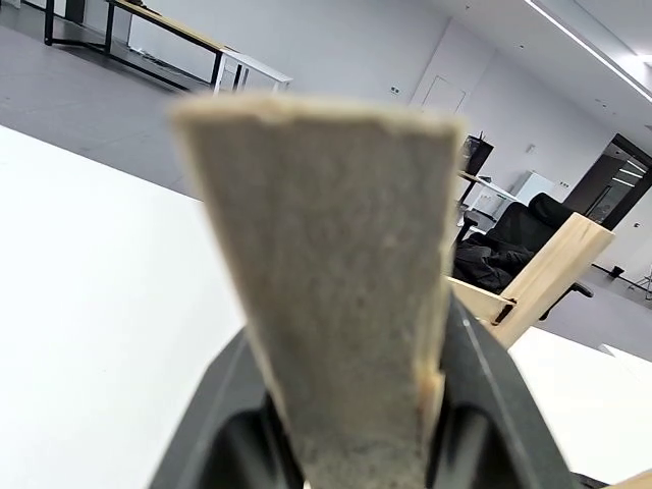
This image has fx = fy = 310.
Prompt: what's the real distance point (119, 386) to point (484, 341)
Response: Approx. 0.266 m.

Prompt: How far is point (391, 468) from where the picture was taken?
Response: Approx. 0.066 m.

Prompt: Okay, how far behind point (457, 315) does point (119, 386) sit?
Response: Approx. 0.161 m.

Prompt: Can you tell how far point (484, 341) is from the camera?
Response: Approx. 0.063 m.

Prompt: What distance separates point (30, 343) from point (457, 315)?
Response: Approx. 0.304 m.

